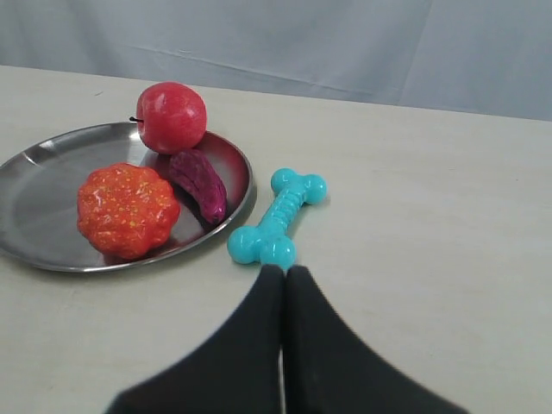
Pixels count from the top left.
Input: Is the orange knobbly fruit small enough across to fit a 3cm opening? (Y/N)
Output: N
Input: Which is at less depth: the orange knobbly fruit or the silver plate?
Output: the orange knobbly fruit
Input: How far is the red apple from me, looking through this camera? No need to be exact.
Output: 46cm
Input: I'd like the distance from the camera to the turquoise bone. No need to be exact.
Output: 38cm
